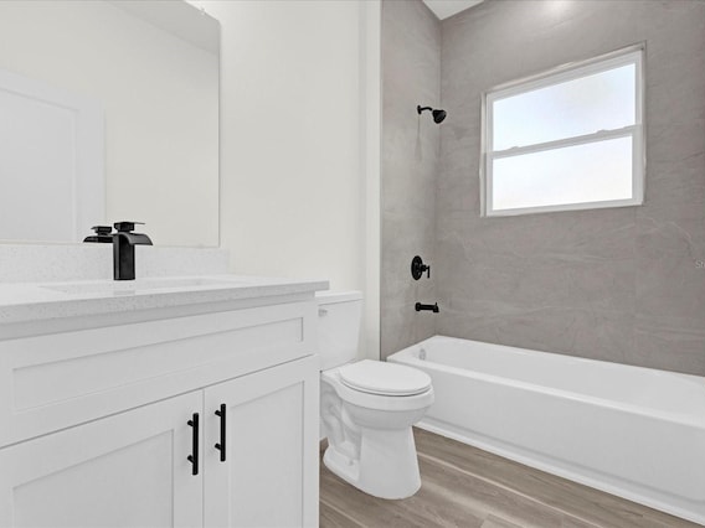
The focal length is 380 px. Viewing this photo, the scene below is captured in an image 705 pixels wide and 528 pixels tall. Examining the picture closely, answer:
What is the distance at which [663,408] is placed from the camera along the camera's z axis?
1979 millimetres

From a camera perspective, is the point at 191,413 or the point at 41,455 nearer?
the point at 41,455

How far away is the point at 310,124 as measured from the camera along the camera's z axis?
199 centimetres

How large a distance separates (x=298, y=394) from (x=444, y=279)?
2.04 meters

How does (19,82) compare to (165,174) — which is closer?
(19,82)

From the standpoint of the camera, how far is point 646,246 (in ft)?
7.13

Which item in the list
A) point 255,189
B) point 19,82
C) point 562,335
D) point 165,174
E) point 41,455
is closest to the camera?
point 41,455

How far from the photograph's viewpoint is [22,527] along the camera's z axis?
0.61 meters

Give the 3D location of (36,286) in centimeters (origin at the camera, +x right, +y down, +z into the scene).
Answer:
(-79, 6, 94)

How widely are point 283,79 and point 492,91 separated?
5.29ft

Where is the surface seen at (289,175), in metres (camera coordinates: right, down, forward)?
(-0.31, -0.44, 1.87)

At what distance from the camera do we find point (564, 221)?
7.96 feet

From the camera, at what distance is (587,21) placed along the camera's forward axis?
2353mm

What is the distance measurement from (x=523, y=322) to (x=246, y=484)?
84.7 inches

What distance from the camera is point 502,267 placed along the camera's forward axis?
266 cm

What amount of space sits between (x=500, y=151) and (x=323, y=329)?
6.16 ft

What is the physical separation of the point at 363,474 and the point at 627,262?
1.89 meters

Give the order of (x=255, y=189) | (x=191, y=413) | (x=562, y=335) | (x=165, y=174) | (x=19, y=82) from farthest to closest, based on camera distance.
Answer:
1. (x=562, y=335)
2. (x=255, y=189)
3. (x=165, y=174)
4. (x=19, y=82)
5. (x=191, y=413)

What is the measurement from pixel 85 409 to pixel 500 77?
2.94 m

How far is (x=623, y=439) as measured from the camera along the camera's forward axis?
1.60 metres

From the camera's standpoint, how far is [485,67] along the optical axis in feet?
8.96

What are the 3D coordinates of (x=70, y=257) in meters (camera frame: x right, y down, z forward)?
(-0.87, -0.02, 1.15)
